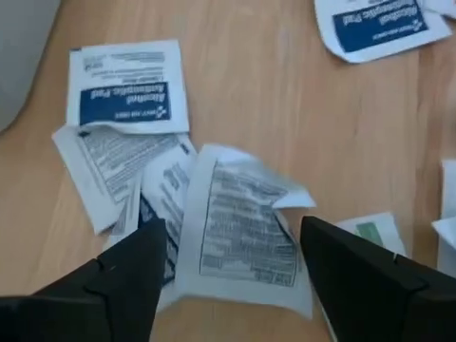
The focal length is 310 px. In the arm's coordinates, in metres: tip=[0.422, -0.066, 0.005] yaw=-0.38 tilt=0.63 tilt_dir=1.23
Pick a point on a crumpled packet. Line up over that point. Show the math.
Crumpled packet: at (243, 228)
Going straight down, the gripper lands at: (230, 228)
Offset right in the image: about 0.004 m
Offset up in the image: about 0.000 m
Image right, in the arm's axes = (cos(yaw), sin(yaw)) = (cos(-0.38), sin(-0.38)) = (0.929, -0.371)
Image up, in the arm's axes = (-sin(yaw), cos(yaw)) = (0.371, 0.929)
Move = offset right * image right + offset up * image up = 0.004 * (0.929, -0.371) + 0.000 * (0.371, 0.929) = (0.004, -0.001) m
Goal = tip + move = (0.422, -0.066) + (0.004, -0.001) = (0.426, -0.067) m
Length of the move = sqrt(0.004^2 + (-0.001)^2) = 0.004 m
Already lined up (within 0.02 m)? 0.004 < 0.02, so yes
